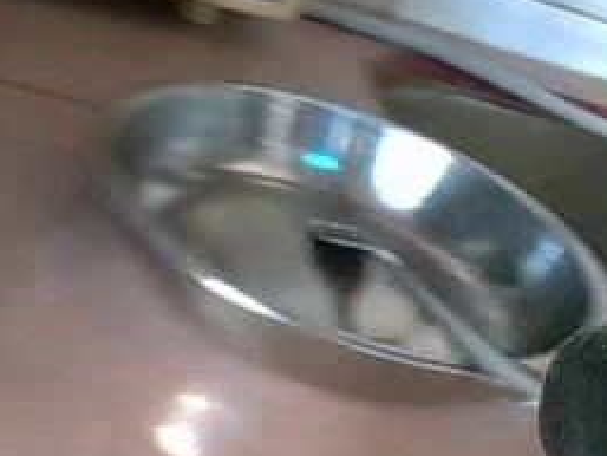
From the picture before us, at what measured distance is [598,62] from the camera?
27.16 inches

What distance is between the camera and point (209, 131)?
13.03 inches

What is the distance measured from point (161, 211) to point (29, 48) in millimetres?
129

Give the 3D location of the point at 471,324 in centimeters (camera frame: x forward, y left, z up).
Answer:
(31.7, -5.4, -3.2)

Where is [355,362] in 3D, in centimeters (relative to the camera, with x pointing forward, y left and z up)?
(24.5, -1.3, -3.5)

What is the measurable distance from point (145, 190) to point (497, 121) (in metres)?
0.336

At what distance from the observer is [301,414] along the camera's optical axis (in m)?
0.248

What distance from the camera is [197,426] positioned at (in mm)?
228

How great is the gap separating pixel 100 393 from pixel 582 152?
0.448m

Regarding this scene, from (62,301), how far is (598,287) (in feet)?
0.517

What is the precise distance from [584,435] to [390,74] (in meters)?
0.458

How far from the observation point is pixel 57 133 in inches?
13.20

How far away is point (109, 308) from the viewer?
257mm

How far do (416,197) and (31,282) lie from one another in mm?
152

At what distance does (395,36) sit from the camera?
57.6 centimetres

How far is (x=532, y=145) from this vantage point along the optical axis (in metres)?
0.601

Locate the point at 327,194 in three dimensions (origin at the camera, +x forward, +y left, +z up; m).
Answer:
(0.349, -0.008, 0.011)

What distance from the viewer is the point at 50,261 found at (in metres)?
0.265
